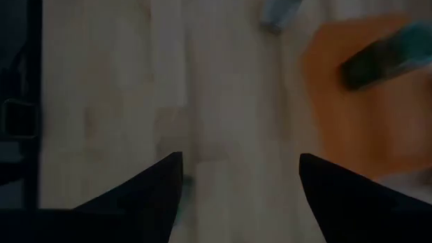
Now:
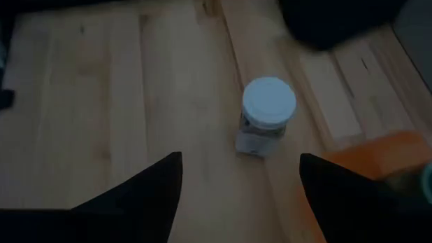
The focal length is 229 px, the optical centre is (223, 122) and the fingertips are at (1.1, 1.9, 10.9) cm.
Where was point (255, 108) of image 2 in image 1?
out of view
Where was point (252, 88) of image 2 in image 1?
out of view
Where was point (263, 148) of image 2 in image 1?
[282, 16]
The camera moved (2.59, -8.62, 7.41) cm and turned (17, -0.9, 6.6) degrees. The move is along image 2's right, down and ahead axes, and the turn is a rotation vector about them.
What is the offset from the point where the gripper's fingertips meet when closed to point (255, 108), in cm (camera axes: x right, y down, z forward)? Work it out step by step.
In image 1: out of view, so can't triangulate
Estimated depth: about 18.6 cm
Right of the camera = (x - centre x) * depth / focal length = (255 - 223) * 18.6 / 229 = 2.6 cm
Down from the camera = (y - centre y) * depth / focal length = (108 - 122) * 18.6 / 229 = -1.1 cm
Offset = (right, down, depth) - fingertips = (2.6, -1.1, 18.6) - (1.1, 1.9, 10.9) = (1.5, -3.0, 7.7) cm
Between the fingers? no
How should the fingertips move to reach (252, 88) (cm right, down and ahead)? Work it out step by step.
In image 1: out of view, so can't triangulate
Estimated depth: about 19.3 cm
Right of the camera = (x - centre x) * depth / focal length = (252 - 223) * 19.3 / 229 = 2.4 cm
Down from the camera = (y - centre y) * depth / focal length = (88 - 122) * 19.3 / 229 = -2.9 cm
Offset = (right, down, depth) - fingertips = (2.4, -2.9, 19.3) - (1.1, 1.9, 10.9) = (1.3, -4.8, 8.4) cm
Between the fingers? no
